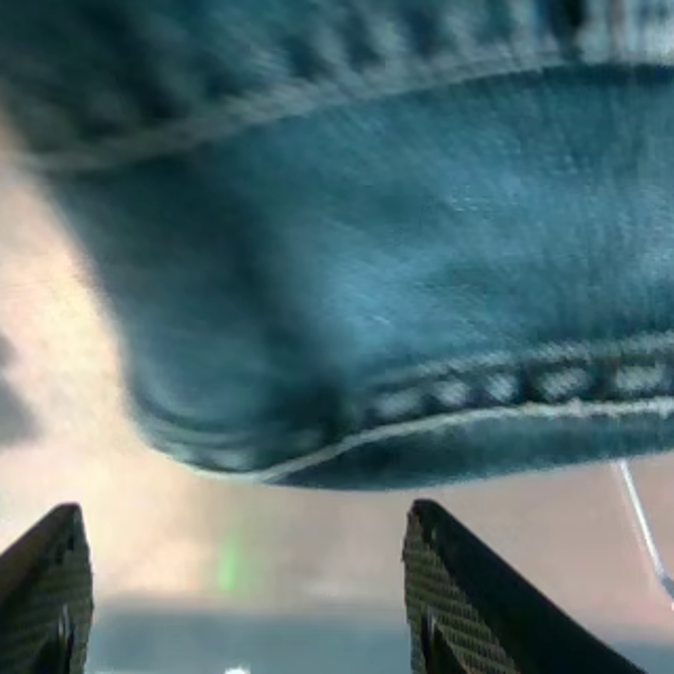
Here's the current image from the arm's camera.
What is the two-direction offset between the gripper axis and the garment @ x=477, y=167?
Move the gripper 5.5 centimeters right and 2.8 centimeters up.

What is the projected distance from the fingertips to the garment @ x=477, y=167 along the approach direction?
Estimated 9.2 centimeters.

